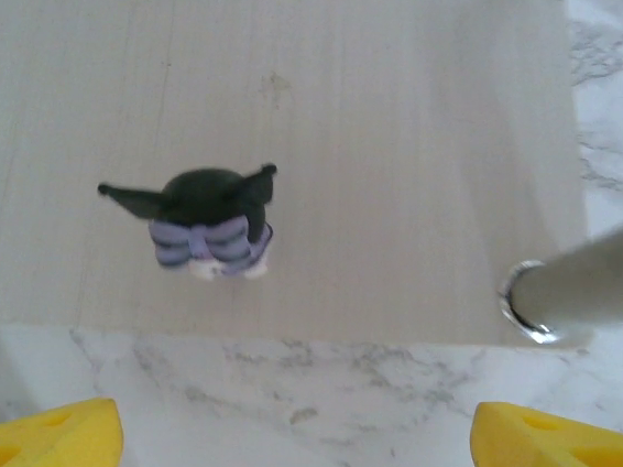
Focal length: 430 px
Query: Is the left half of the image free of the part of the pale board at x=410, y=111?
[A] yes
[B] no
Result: [A] yes
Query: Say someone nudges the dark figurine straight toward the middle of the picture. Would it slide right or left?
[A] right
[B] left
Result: [A] right
